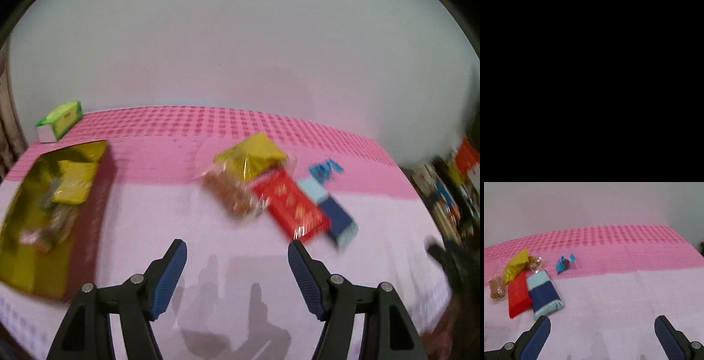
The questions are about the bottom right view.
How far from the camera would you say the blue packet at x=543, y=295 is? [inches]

About 9.5 inches.

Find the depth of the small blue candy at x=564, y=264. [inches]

About 12.5 inches.

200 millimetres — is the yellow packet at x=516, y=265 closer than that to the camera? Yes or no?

No.

